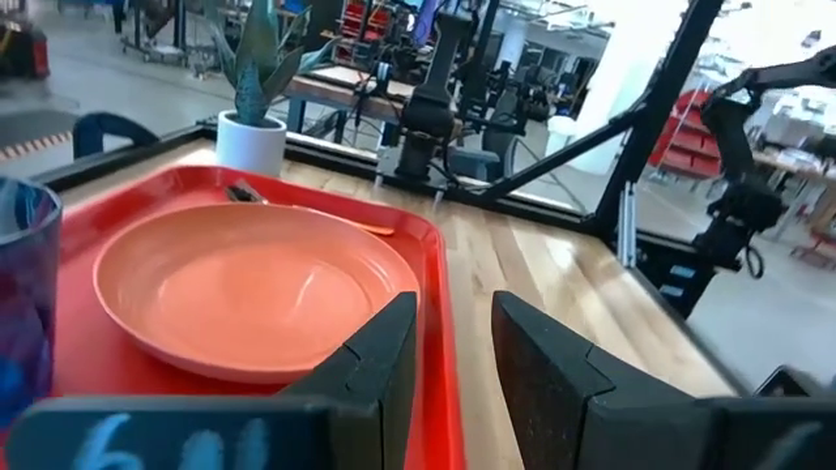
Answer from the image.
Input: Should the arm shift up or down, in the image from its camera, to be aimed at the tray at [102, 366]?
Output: down
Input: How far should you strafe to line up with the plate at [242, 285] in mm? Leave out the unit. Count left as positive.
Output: 172
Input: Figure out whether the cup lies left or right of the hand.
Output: left
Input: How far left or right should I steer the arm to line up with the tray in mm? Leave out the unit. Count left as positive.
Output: 213
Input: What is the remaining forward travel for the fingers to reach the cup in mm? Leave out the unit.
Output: 114
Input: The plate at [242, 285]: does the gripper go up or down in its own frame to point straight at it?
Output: down
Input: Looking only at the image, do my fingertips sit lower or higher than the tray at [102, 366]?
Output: higher
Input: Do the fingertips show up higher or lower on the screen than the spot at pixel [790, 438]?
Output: higher
